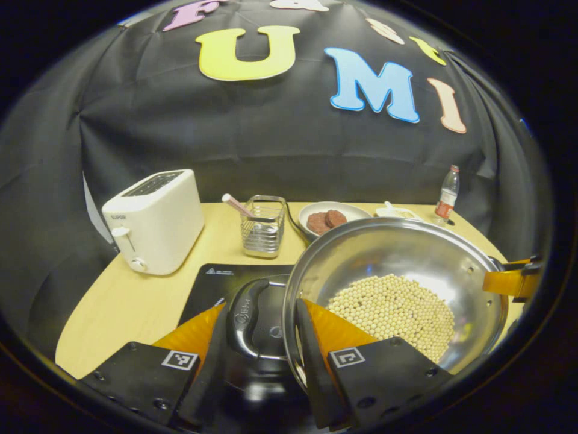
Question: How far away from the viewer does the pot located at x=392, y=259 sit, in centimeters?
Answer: 24.2

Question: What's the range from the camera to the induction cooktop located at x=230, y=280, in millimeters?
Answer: 267

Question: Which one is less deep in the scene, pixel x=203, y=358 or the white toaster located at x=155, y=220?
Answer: pixel x=203, y=358

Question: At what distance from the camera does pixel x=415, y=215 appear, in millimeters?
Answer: 563

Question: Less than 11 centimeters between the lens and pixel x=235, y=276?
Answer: no

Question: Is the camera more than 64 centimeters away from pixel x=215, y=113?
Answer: no

